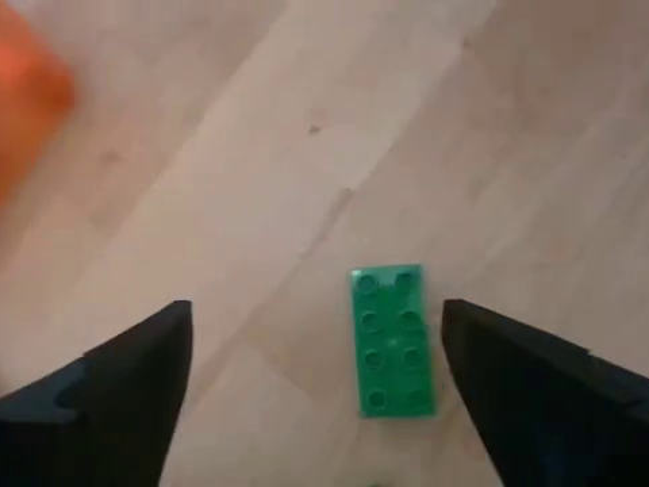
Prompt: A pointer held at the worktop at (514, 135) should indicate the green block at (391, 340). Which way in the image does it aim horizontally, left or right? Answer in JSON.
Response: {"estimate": "left"}

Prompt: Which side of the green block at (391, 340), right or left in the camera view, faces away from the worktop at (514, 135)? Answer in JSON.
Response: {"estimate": "left"}

